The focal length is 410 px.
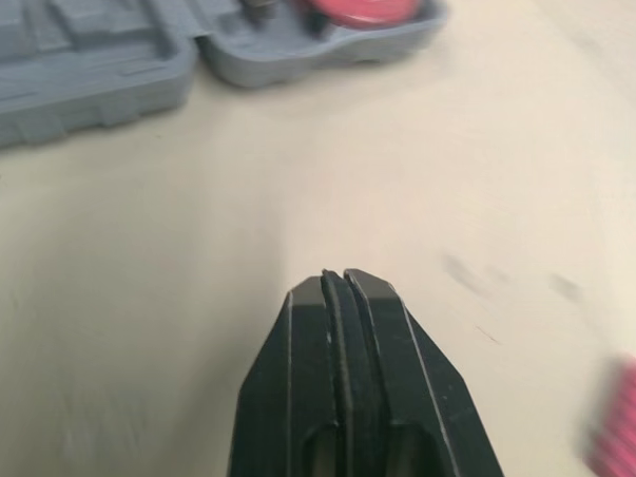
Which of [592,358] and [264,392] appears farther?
[592,358]

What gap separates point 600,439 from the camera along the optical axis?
14.5 centimetres

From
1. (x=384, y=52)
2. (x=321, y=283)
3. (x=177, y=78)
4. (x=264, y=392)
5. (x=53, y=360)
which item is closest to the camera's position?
(x=264, y=392)

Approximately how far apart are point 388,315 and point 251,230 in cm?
8.9

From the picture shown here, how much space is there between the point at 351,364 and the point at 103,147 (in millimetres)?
132

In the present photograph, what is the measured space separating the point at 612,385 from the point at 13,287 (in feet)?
0.692

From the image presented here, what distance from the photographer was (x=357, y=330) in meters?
0.069

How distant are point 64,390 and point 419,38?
197mm

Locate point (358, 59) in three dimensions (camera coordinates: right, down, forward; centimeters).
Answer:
(1.8, -8.2, 19.1)

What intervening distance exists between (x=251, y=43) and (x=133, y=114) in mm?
58

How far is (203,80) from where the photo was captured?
0.174 meters

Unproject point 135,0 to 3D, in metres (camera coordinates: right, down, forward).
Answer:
(-0.074, -0.096, 0.166)

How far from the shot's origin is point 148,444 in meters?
0.113

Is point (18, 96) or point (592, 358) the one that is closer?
point (18, 96)

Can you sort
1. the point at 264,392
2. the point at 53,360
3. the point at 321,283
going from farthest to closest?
the point at 53,360 > the point at 321,283 > the point at 264,392

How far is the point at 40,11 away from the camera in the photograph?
0.503 ft

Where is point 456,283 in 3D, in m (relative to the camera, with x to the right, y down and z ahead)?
(0.053, 0.017, 0.161)

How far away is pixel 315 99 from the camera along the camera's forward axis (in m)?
0.184

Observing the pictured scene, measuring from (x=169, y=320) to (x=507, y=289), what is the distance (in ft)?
0.417

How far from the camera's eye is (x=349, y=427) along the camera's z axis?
0.188 feet

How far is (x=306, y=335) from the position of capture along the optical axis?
6.9 centimetres

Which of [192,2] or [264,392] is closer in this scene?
[264,392]

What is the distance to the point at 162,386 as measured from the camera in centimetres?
12.0
